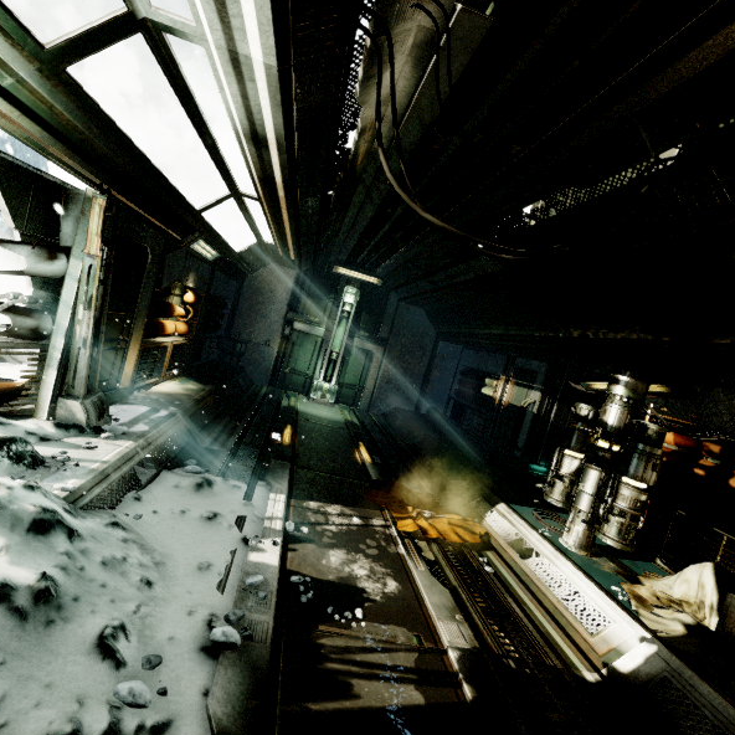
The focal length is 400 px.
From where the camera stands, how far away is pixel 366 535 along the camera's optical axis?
5071 millimetres

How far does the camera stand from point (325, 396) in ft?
42.7

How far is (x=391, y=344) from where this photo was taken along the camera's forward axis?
1404cm

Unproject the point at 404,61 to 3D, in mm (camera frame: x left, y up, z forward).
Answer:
(-304, 2554, 3300)

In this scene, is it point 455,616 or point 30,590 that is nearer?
point 30,590

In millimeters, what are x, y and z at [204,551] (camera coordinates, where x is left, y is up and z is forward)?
(1544, -1742, 3739)

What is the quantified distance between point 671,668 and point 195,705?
3851 millimetres

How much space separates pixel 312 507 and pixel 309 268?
957 centimetres

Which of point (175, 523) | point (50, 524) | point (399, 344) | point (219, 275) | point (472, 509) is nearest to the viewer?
point (50, 524)

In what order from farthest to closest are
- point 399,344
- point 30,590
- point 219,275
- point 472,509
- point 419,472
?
point 399,344
point 219,275
point 419,472
point 472,509
point 30,590

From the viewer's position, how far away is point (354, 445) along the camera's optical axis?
30.3ft

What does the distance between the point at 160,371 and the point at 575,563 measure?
25.0ft

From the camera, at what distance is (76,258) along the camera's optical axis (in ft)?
14.1

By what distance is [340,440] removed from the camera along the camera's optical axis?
9.33 m

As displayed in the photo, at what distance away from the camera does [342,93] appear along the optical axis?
11.1 feet

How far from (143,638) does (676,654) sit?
14.3ft

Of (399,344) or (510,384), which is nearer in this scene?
(510,384)

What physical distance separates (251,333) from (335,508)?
8.95m

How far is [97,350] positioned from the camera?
15.4 feet

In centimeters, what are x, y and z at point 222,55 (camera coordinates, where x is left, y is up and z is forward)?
(104, 223, 280)

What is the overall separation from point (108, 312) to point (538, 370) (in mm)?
8803

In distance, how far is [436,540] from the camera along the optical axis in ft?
17.8

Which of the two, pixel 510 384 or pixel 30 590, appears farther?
pixel 510 384
